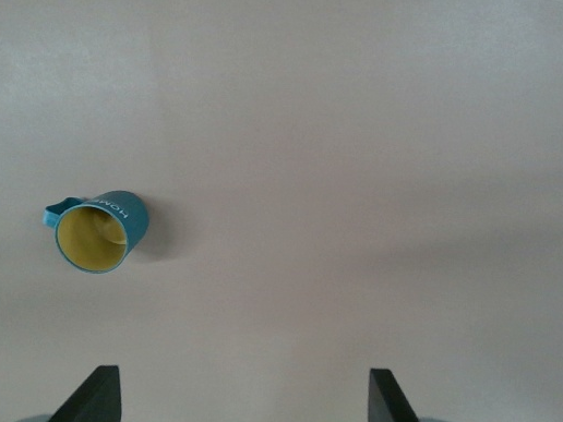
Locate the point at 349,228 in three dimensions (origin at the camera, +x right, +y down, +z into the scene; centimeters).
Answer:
(9.2, 2.4, 57.0)

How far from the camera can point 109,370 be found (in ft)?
0.460

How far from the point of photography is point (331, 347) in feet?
2.016

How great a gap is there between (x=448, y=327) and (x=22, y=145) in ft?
2.079

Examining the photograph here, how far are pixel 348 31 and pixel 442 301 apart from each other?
386mm

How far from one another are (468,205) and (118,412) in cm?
52.6

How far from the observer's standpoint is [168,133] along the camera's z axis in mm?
536

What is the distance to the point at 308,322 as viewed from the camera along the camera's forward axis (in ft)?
1.981

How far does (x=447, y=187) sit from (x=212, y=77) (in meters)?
0.334

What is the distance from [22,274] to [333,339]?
450 mm

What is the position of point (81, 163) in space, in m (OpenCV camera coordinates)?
(-0.259, -0.062, 0.543)

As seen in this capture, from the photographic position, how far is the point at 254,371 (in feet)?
2.041

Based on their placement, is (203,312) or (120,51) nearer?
(120,51)

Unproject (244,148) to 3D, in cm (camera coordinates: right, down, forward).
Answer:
(-4.7, -7.9, 54.2)

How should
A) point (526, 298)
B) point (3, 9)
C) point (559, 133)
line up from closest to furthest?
point (3, 9), point (559, 133), point (526, 298)

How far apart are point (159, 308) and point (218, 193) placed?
0.189 metres

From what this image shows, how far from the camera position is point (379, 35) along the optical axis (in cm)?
51.2

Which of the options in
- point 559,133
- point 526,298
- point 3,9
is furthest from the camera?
point 526,298

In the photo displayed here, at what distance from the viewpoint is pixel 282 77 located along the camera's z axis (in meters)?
0.522

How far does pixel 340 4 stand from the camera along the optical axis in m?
0.503

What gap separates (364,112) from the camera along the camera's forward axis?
53.4 cm

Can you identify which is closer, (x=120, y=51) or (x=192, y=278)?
(x=120, y=51)

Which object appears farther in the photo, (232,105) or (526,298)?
(526,298)
